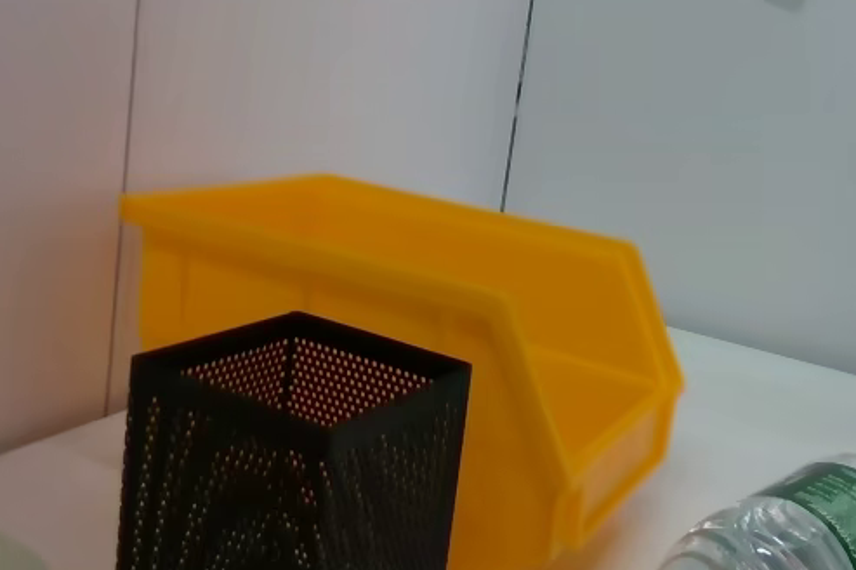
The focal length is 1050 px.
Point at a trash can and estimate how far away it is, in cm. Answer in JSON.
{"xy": [422, 357], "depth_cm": 33.0}
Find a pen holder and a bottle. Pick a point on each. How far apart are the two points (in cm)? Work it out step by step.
Pen holder: pixel (290, 494), depth ≈ 27.1 cm
Bottle: pixel (803, 537), depth ≈ 37.3 cm
Offset in the image plane ≈ 16.2 cm
Depth offset = 37.3 - 27.1 = 10.2 cm
Straight-line distance = √(offset in the image plane² + depth offset²) = √(16.2² + 10.2²) = 19.1 cm
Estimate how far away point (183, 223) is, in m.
0.428
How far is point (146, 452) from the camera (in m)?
0.291
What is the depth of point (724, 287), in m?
0.806
